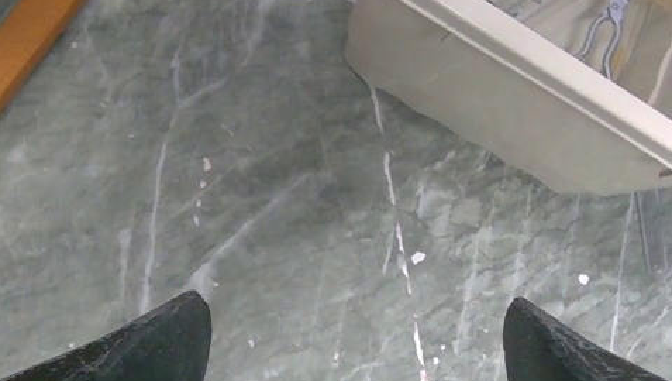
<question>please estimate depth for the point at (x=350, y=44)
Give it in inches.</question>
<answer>Estimated at 12.9 inches.</answer>
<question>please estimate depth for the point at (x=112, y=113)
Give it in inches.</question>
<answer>Estimated at 12.9 inches.</answer>
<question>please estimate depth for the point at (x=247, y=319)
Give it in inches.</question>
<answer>Estimated at 12.8 inches.</answer>
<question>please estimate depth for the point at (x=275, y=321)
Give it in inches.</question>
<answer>Estimated at 12.9 inches.</answer>
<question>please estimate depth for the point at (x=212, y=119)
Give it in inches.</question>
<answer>Estimated at 13.3 inches.</answer>
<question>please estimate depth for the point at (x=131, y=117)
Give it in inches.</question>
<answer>Estimated at 13.0 inches.</answer>
